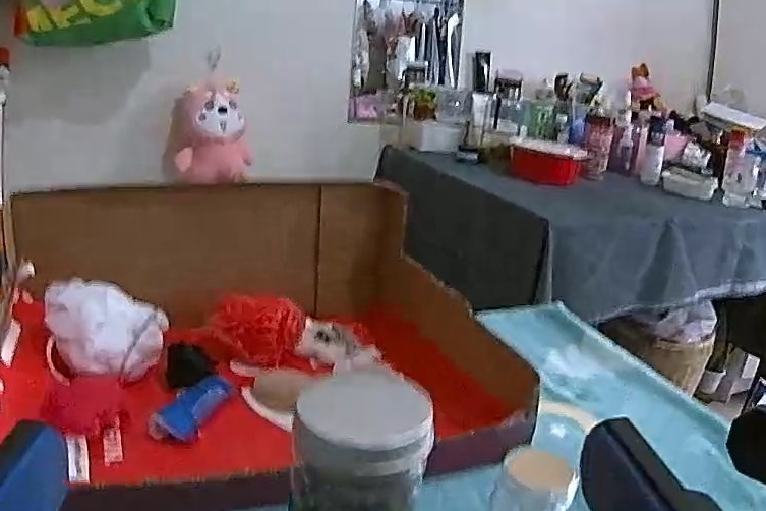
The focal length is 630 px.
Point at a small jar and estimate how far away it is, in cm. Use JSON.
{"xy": [362, 428], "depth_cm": 23.4}
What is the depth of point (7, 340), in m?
0.433
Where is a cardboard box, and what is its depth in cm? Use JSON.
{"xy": [317, 243], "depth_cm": 59.2}
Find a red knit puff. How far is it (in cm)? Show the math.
Location: (260, 331)
Endpoints: (212, 314), (299, 341)
Size in the image = √((299 - 212)² + (341 - 314)²) = 91 px
Real size ≈ 7.6 cm
Distance = focal length × real size / size in the image = 630 × 7.6 / 91 = 52.6 cm
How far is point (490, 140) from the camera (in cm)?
138.4
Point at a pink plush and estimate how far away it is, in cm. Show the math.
Location: (210, 124)
Endpoints: (176, 130), (244, 130)
Size in the image = 244 - 176 = 68 px
Real size ≈ 15.4 cm
Distance = focal length × real size / size in the image = 630 × 15.4 / 68 = 142.7 cm
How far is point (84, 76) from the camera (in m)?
1.286
